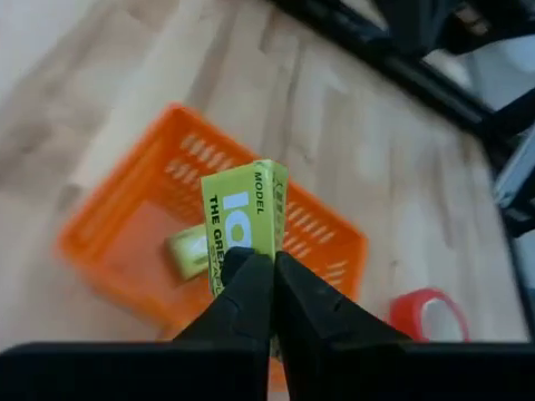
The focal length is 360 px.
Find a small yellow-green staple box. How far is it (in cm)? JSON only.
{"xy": [246, 189], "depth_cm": 10.9}
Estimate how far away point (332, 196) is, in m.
0.371
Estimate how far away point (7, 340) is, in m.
0.192
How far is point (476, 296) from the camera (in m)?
0.415
